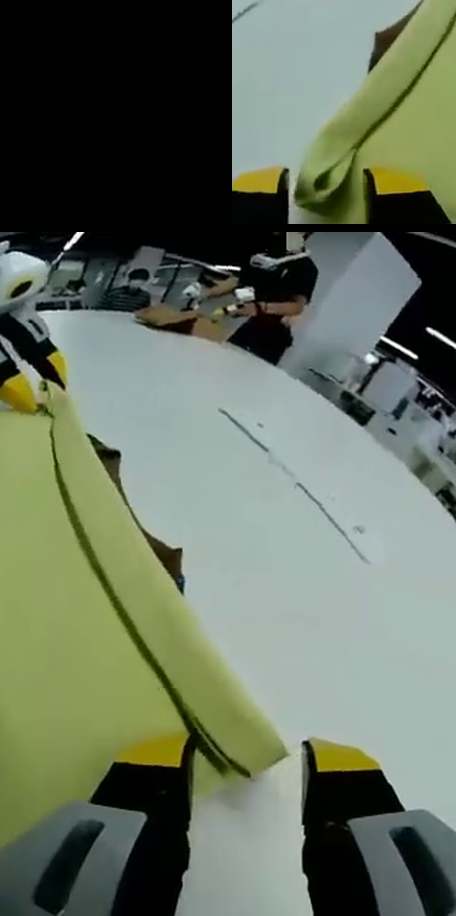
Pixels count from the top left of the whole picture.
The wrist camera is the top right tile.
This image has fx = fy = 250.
depth to the long thin white strip @ 247,7 (centimeters)	28.0
depth to pixel 352,160 (centimeters)	14.0
depth to pixel 324,122 (centimeters)	16.5
depth to pixel 450,101 (centimeters)	14.8
